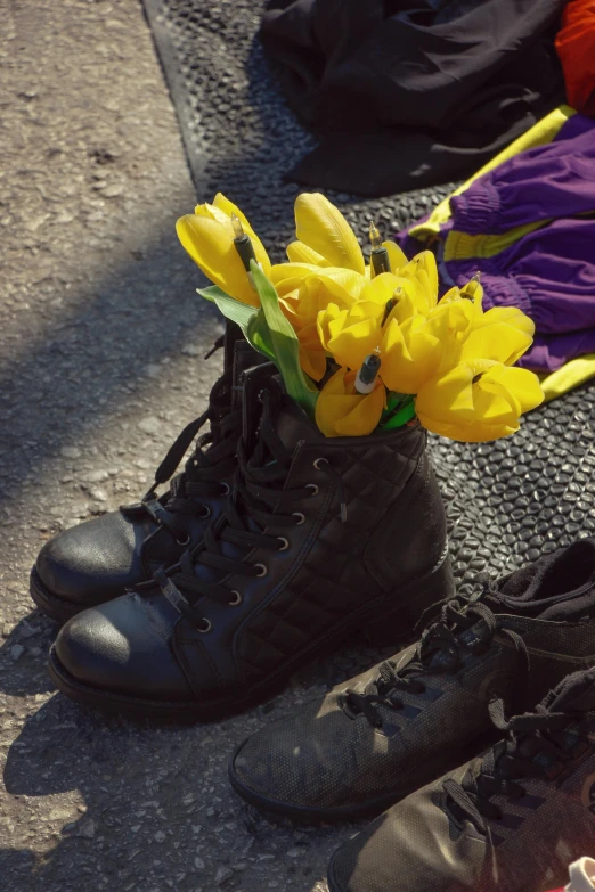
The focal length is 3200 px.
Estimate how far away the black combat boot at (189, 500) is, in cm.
206.6
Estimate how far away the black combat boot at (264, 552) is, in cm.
200.3
